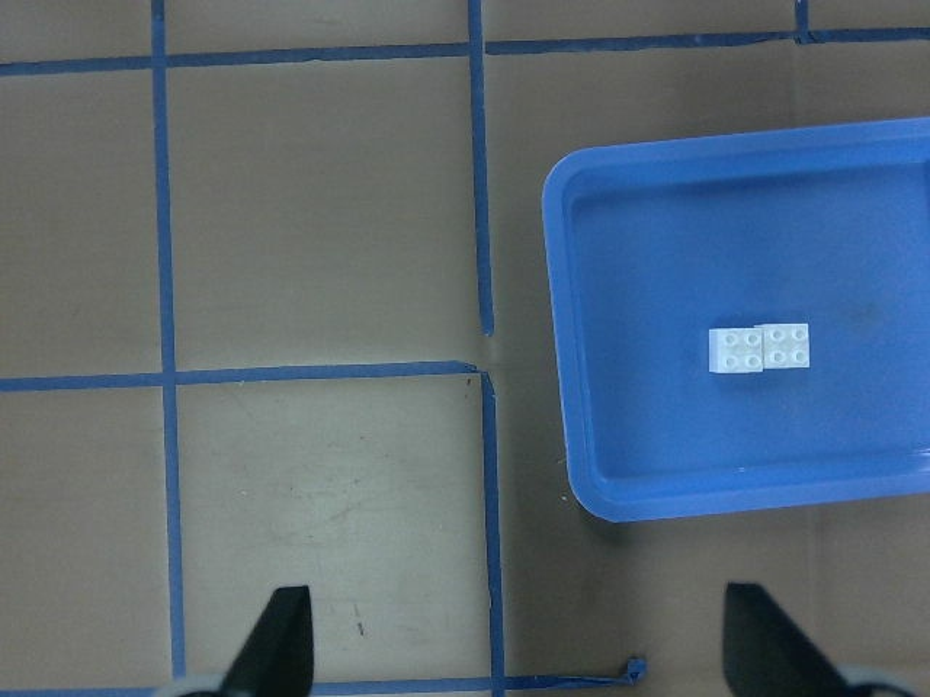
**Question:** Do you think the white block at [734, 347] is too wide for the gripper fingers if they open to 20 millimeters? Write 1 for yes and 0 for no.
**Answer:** 1

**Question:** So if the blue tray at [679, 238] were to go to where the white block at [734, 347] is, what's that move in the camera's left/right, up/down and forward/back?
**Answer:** 34 millimeters right, 82 millimeters down, 20 millimeters back

